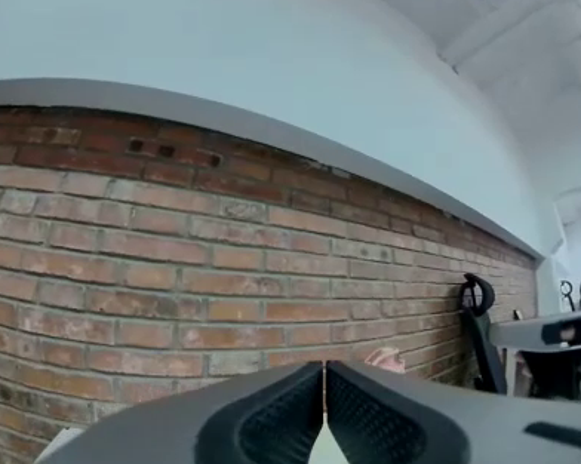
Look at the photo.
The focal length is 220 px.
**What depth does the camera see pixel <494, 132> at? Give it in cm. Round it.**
The camera is separated from pixel <494, 132> by 133 cm.

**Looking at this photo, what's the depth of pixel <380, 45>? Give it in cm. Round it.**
The depth of pixel <380, 45> is 80 cm.

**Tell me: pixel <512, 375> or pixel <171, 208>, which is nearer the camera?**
Looking at pixel <512, 375> and pixel <171, 208>, the camera sits closer to pixel <171, 208>.

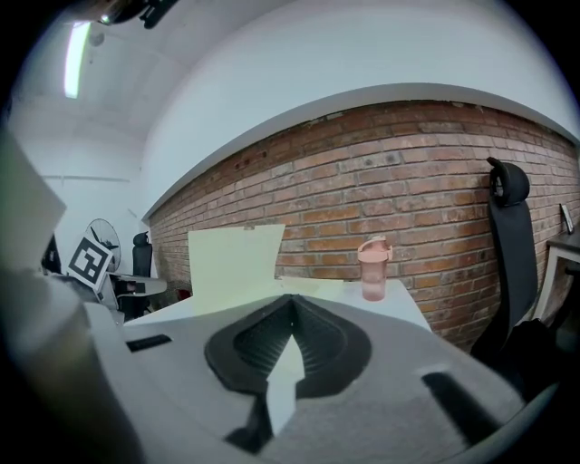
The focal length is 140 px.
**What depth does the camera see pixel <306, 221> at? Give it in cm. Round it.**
The camera is separated from pixel <306, 221> by 56 cm.

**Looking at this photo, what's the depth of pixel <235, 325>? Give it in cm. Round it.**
The depth of pixel <235, 325> is 6 cm.

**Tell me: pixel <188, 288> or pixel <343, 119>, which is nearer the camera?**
Looking at pixel <188, 288> and pixel <343, 119>, the camera sits closer to pixel <343, 119>.

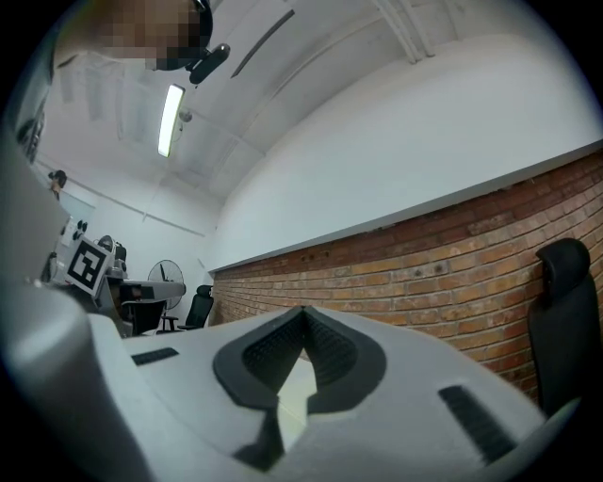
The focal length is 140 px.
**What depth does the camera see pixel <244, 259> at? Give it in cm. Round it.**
The camera is separated from pixel <244, 259> by 127 cm.

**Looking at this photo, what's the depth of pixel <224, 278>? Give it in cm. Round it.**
The depth of pixel <224, 278> is 193 cm.

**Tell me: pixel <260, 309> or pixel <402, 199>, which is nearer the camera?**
Looking at pixel <260, 309> and pixel <402, 199>, the camera sits closer to pixel <402, 199>.

